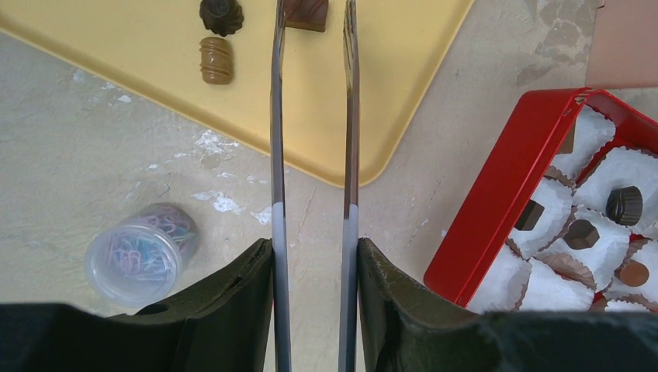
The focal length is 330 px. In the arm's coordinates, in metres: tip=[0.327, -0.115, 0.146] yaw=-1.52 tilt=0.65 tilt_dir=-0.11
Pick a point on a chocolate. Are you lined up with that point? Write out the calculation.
Chocolate: pixel (229, 23)
Spot straight below the gripper: (305, 188)
Gap right in the picture ~ -0.052 m
Gap up in the picture ~ 0.122 m
Picture right, in the arm's axes = (cos(yaw), sin(yaw)) = (cos(-1.52), sin(-1.52)) = (0.051, -0.999)
Picture up, in the arm's axes = (-sin(yaw), cos(yaw)) = (0.999, 0.051)
Move = gap right * picture right + gap up * picture up = -0.052 * (0.051, -0.999) + 0.122 * (0.999, 0.051) = (0.119, 0.058) m
Goal = tip + move = (0.327, -0.115) + (0.119, 0.058) = (0.446, -0.057) m
Distance to move = sqrt(0.119**2 + 0.058**2) = 0.132 m
Lined up (within 0.02 m)? 0.132 >= 0.02, so no
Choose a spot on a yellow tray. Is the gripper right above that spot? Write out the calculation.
Yellow tray: pixel (129, 39)
Spot straight below the gripper: (305, 188)
Gap right in the picture ~ -0.124 m
Gap up in the picture ~ 0.111 m
Picture right, in the arm's axes = (cos(yaw), sin(yaw)) = (cos(-1.52), sin(-1.52)) = (0.051, -0.999)
Picture up, in the arm's axes = (-sin(yaw), cos(yaw)) = (0.999, 0.051)
Move = gap right * picture right + gap up * picture up = -0.124 * (0.051, -0.999) + 0.111 * (0.999, 0.051) = (0.105, 0.130) m
Goal = tip + move = (0.327, -0.115) + (0.105, 0.130) = (0.432, 0.015) m
Distance to move = sqrt(0.105**2 + 0.130**2) = 0.167 m
Lined up (within 0.02 m)? 0.167 >= 0.02, so no
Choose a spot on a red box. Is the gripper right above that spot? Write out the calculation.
Red box: pixel (542, 119)
Spot straight below the gripper: (305, 188)
Gap right in the picture ~ 0.173 m
Gap up in the picture ~ 0.057 m
Picture right, in the arm's axes = (cos(yaw), sin(yaw)) = (cos(-1.52), sin(-1.52)) = (0.051, -0.999)
Picture up, in the arm's axes = (-sin(yaw), cos(yaw)) = (0.999, 0.051)
Move = gap right * picture right + gap up * picture up = 0.173 * (0.051, -0.999) + 0.057 * (0.999, 0.051) = (0.066, -0.170) m
Goal = tip + move = (0.327, -0.115) + (0.066, -0.170) = (0.393, -0.285) m
Distance to move = sqrt(0.066**2 + (-0.170)**2) = 0.182 m
Lined up (within 0.02 m)? 0.182 >= 0.02, so no
